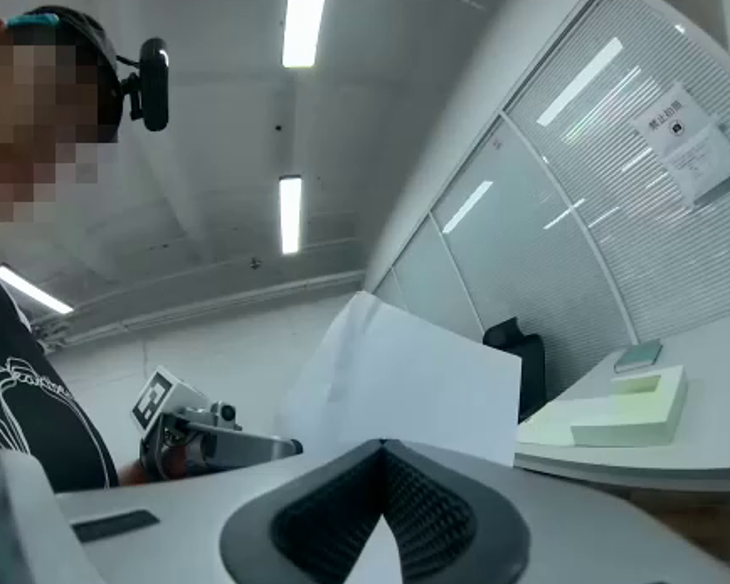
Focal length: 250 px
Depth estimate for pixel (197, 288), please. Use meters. Approx. 3.978m.
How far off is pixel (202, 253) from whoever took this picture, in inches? Approx. 150.9in.
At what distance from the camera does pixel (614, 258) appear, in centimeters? Approx. 94.8cm.
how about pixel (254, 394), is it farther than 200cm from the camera Yes.
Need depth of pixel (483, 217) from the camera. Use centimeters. Approx. 180.1cm.
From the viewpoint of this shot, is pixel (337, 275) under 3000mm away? No.
